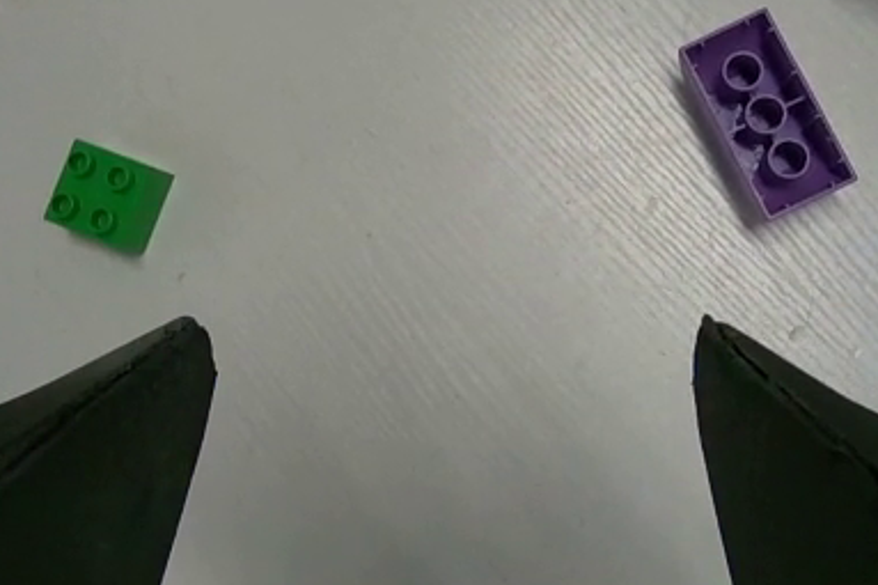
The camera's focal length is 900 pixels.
Packing a shelf left to right in the order shown in the photo, does the green lego seen at (108, 196) go in before or after the purple brick seen at (771, 131)? Before.
In a copy of this image mirrored left-to-right, is the purple brick seen at (771, 131) to the left or right of the green lego seen at (108, 196)? Left.
